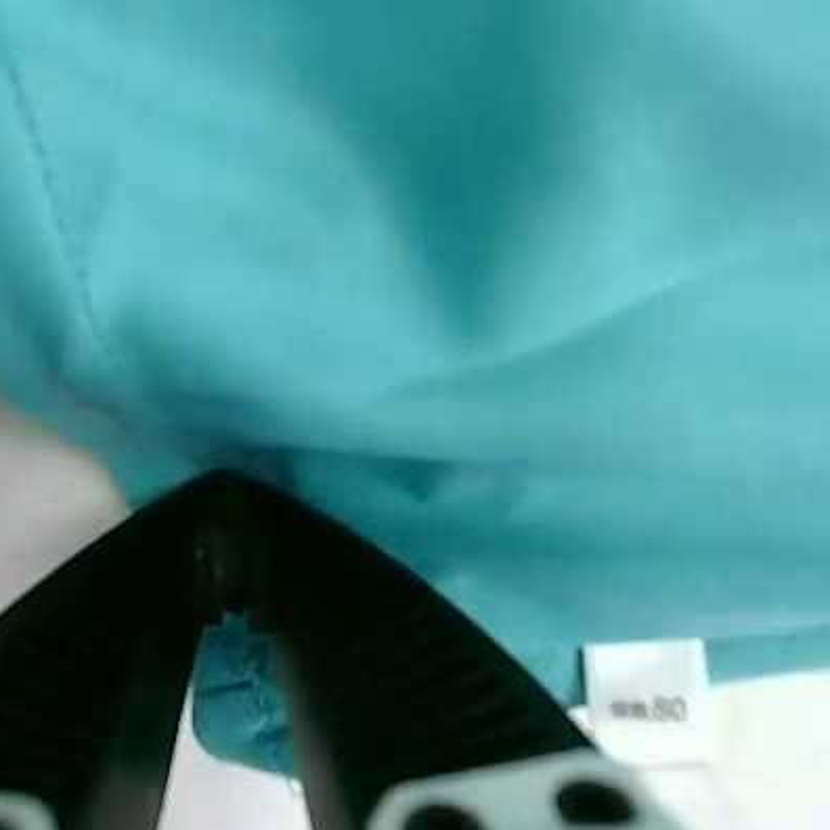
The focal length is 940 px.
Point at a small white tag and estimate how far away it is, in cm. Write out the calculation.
Pixel: (659, 715)
Edges: (588, 708), (705, 700)
Size in the image = √((705 - 588)² + (708 - 700)²) = 117 px
Actual size ≈ 1.7 cm
Depth = focal length · actual size / size in the image = 940 · 1.7 / 117 = 13.7 cm
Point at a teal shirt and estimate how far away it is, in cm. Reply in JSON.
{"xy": [506, 210], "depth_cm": 12.1}
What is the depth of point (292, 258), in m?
0.12
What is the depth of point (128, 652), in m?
0.10
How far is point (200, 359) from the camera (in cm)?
11.8
